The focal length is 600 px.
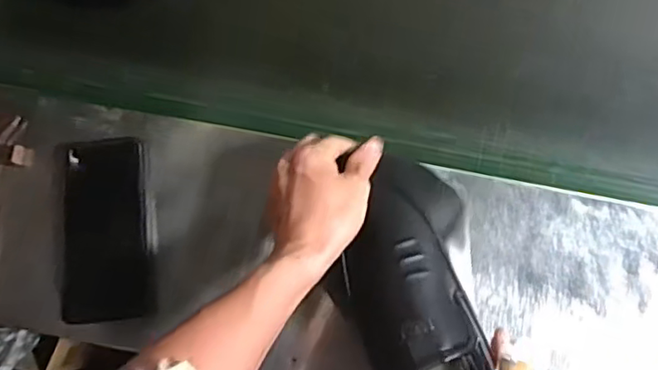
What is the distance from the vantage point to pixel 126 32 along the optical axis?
2.249 ft

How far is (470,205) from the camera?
562mm

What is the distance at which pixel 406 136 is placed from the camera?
0.609 metres

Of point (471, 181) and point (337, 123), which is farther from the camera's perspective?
point (337, 123)

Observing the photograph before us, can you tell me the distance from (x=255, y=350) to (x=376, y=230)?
0.144 m

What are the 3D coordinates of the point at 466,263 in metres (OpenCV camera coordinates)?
(0.126, 0.070, 0.536)

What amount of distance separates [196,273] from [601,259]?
39.1 centimetres

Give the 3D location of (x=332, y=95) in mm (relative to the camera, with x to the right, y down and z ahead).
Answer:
(7, -93, 621)

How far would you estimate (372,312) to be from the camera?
0.498 m

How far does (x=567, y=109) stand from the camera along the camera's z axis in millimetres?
631

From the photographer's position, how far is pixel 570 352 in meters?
0.551

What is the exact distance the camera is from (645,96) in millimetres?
629

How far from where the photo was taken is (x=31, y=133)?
0.632 m

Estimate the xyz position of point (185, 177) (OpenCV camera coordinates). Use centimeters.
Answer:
(-13.1, -0.9, 59.9)

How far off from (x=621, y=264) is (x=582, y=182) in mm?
92

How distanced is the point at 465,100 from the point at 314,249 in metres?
0.270

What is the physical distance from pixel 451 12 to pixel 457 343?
36.5 centimetres

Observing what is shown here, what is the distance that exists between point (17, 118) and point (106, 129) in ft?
0.304

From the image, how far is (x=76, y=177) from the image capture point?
0.604 metres
